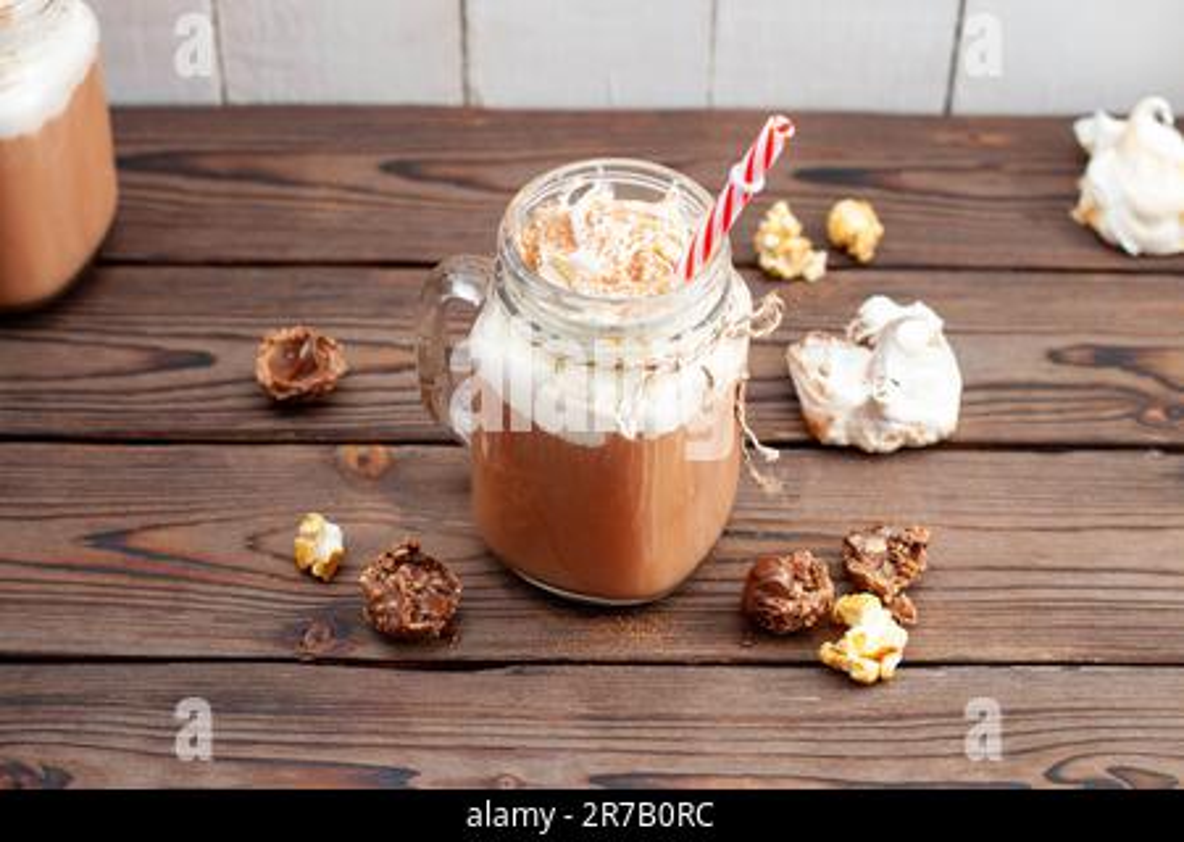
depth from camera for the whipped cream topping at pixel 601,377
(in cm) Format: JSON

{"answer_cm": 84.5}

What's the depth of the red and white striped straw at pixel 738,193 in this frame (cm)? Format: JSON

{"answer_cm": 82.7}

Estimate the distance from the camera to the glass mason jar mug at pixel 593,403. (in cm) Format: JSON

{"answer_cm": 84.4}

